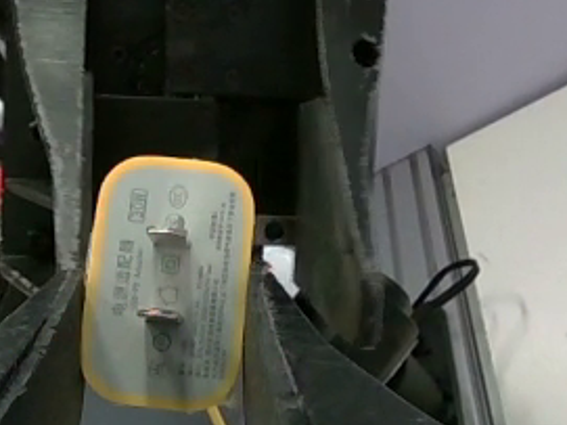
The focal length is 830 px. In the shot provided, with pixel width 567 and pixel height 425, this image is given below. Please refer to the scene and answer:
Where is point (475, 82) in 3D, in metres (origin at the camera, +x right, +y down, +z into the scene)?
(0.171, -0.117, 0.757)

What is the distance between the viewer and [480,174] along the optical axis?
2.412ft

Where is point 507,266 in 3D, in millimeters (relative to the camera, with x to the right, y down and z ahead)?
(168, 41, 646)

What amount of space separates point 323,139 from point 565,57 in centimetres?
60.2

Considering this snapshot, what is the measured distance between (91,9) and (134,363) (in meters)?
0.122

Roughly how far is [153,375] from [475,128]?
0.689m

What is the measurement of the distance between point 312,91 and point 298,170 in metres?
0.022

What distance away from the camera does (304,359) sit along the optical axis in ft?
0.362

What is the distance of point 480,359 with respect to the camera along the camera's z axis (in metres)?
0.599

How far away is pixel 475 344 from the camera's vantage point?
610 mm

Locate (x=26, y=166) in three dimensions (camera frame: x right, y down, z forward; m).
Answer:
(-0.070, -0.013, 0.218)

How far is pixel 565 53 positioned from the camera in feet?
2.417

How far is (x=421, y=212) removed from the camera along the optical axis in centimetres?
74.3

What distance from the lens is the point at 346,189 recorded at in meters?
0.183

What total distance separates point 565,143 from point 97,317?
62.4 cm

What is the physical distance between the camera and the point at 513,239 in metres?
0.662

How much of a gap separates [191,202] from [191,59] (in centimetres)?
9.5

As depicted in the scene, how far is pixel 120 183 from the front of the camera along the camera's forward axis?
0.455 feet

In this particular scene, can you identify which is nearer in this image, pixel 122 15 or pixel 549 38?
pixel 122 15
